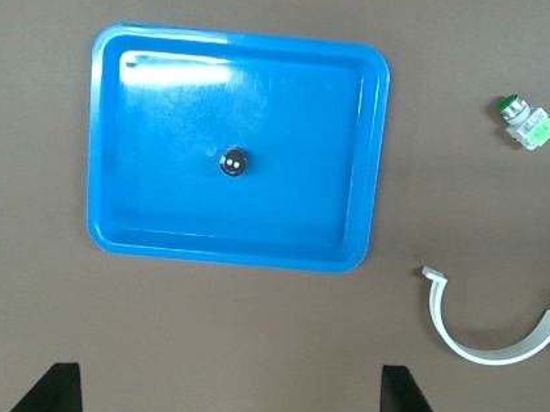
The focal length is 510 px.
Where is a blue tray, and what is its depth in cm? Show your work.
Pixel: (236, 143)
Opposite edges: (90, 136), (378, 161)
Size in the image = √((378 - 90)² + (161 - 136)²) = 289 px
True size ≈ 33.1 cm
Distance from the camera = focal length × true size / size in the image = 510 × 33.1 / 289 = 58.4 cm
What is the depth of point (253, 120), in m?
0.602
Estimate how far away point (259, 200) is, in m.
0.619
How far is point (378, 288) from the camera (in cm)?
63.9
